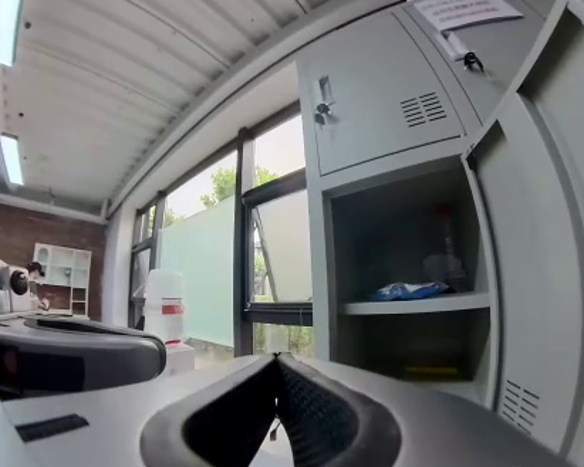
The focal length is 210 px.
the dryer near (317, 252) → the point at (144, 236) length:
Can't see any dryer.
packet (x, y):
(407, 291)
